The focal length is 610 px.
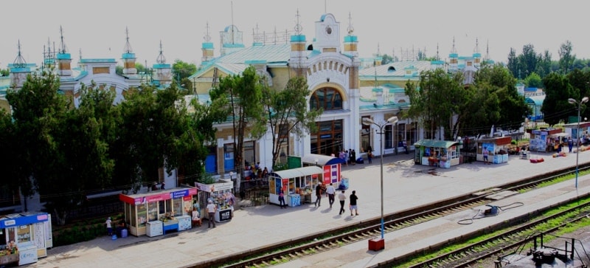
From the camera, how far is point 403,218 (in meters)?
27.9

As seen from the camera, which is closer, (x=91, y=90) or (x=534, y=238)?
(x=534, y=238)

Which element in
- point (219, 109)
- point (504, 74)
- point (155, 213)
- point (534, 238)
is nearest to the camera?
point (534, 238)

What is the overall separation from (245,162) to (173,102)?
986 cm

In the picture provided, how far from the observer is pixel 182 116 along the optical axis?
94.4 feet

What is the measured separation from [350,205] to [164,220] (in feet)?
28.0

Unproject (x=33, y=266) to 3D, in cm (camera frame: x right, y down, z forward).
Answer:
(-927, 468, 2164)

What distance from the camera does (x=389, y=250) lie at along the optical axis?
22938 mm

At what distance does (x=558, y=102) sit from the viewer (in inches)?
2362

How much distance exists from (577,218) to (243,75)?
704 inches

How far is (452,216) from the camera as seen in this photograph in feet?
94.3

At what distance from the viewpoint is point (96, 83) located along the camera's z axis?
97.7 ft

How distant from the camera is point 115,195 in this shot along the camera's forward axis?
3038cm

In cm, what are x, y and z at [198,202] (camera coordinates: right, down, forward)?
(-438, 310, 2758)

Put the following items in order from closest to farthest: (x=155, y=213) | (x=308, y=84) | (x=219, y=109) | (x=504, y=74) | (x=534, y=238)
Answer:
(x=534, y=238)
(x=155, y=213)
(x=219, y=109)
(x=308, y=84)
(x=504, y=74)

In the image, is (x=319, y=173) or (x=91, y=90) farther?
(x=319, y=173)

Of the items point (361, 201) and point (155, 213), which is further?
point (361, 201)

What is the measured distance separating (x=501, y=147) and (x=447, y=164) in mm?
5323

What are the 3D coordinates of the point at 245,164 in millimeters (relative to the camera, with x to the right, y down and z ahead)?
(-3050, 1853, 37406)

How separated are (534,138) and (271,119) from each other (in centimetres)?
2557

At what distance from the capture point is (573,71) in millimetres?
65062

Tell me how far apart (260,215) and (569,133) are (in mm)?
35814

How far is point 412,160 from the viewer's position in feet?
149
